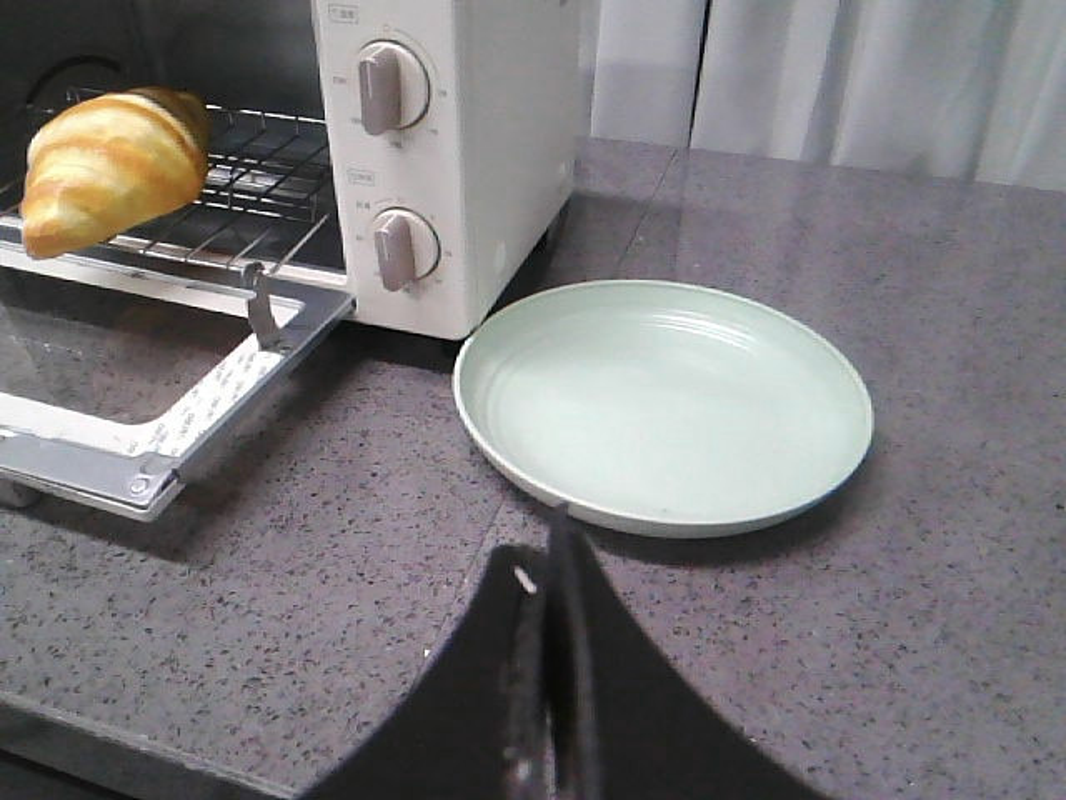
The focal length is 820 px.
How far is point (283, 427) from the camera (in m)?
0.403
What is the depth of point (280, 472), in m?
0.375
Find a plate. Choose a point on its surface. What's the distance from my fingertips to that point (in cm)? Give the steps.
Where the fingertips would meet: at (548, 606), depth ~ 11.7 cm
Plate: at (660, 407), depth ~ 41.5 cm
Forward = object depth - fingertip depth = 41.5 - 11.7 = 29.8 cm
Right of the fingertips ~ 6.4 cm
Down from the fingertips ~ -1.8 cm
Total distance = sqrt(forward**2 + right**2 + down**2) = sqrt(29.8**2 + 6.4**2 + (-1.8)**2) = 30.5 cm
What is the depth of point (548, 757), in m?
0.104
